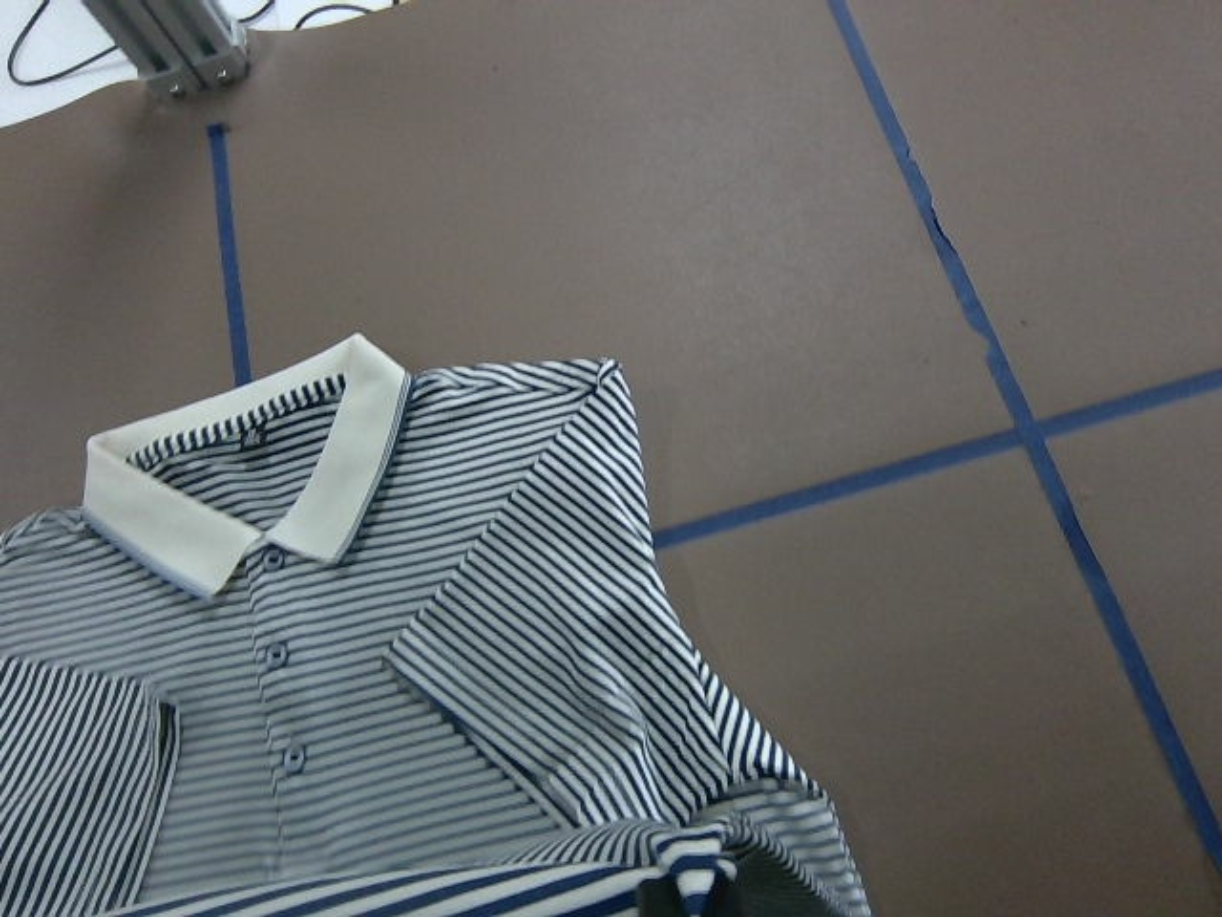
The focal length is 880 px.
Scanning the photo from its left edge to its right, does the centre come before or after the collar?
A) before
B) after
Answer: B)
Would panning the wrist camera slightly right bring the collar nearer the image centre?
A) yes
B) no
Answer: B)
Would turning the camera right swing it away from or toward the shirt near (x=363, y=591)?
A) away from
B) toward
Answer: A)
